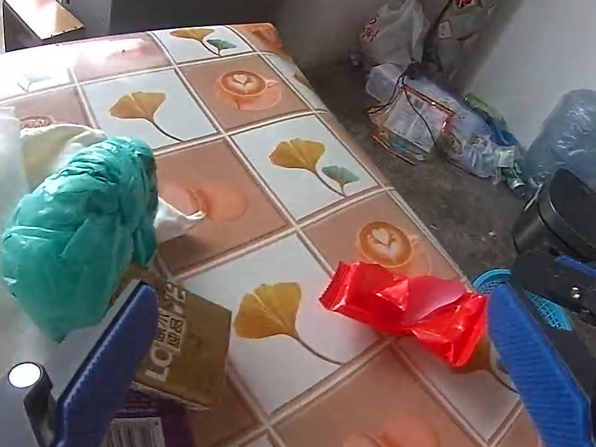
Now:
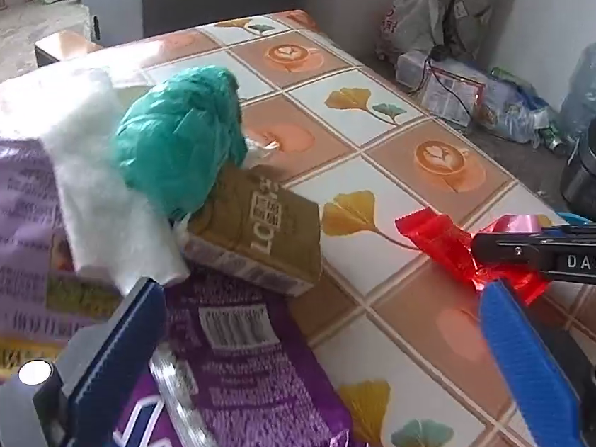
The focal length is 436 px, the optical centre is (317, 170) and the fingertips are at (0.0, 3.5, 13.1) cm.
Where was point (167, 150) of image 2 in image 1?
[52, 275]
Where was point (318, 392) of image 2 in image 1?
out of view
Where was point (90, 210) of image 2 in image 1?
out of view
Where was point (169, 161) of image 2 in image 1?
[53, 288]
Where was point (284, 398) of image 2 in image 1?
out of view
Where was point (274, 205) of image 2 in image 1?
[178, 322]
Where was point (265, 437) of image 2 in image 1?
out of view
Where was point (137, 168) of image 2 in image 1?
[19, 291]
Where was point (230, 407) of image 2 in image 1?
out of view
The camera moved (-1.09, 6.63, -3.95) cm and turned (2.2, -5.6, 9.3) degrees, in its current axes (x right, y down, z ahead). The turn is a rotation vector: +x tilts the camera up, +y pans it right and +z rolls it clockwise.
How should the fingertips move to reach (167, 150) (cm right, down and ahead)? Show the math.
In image 1: (52, 275)
Lens distortion: too large to triangulate
Depth by eye ≈ 18.1 cm
Right of the camera ≈ -6.5 cm
Down from the camera ≈ -0.9 cm
Offset = (right, down, depth) - fingertips = (-6.5, -0.9, 18.1) - (0.0, 3.5, 13.1) = (-6.5, -4.4, 5.0) cm
Between the fingers? no
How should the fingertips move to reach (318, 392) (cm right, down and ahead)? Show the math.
In image 1: out of view, so can't triangulate
Depth by eye ≈ 18.0 cm
Right of the camera ≈ 0.0 cm
Down from the camera ≈ 10.1 cm
Offset = (right, down, depth) - fingertips = (0.0, 10.1, 18.0) - (0.0, 3.5, 13.1) = (0.0, 6.6, 4.9) cm
Between the fingers? no
